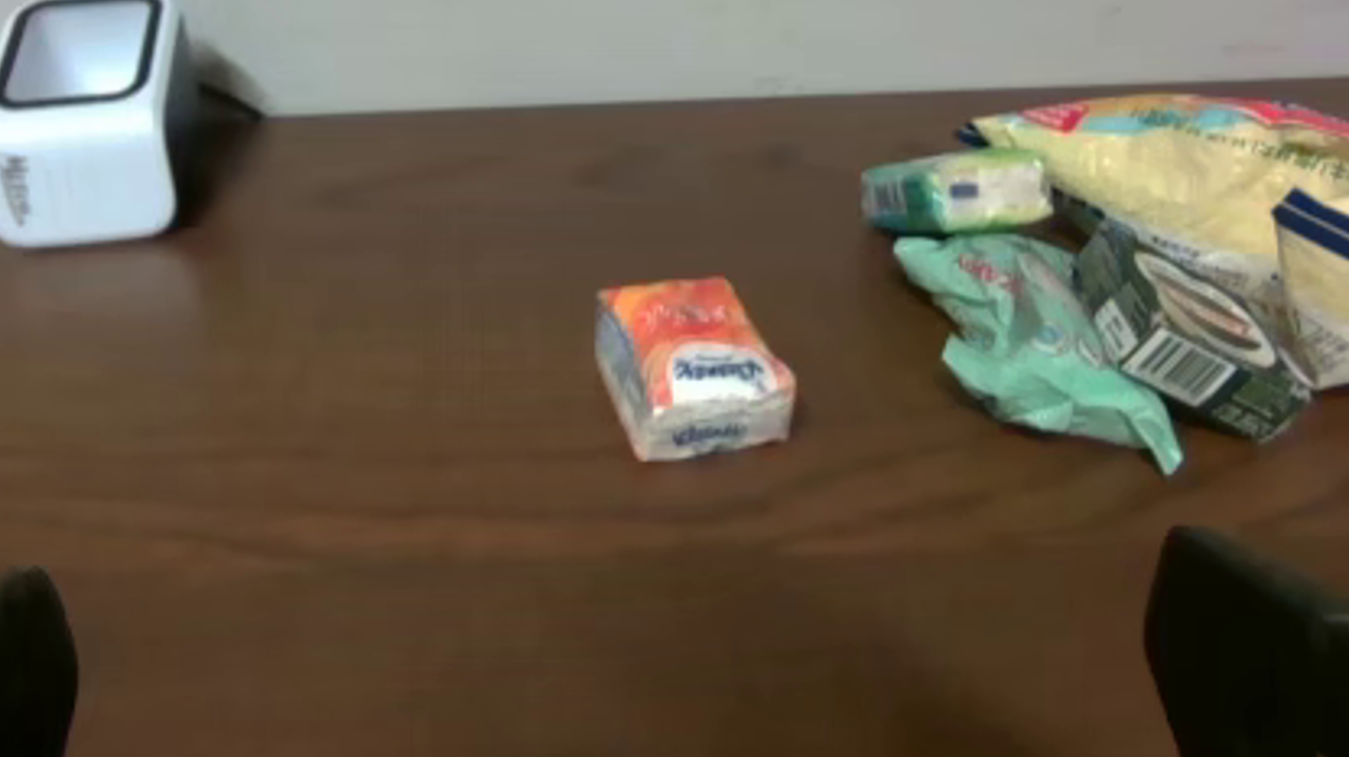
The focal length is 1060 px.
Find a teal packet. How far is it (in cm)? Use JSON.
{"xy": [1025, 359], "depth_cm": 36.5}
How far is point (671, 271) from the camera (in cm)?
46.3
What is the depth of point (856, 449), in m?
0.36
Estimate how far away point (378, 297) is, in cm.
45.4
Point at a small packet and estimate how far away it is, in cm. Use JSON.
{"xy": [700, 381], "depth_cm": 35.2}
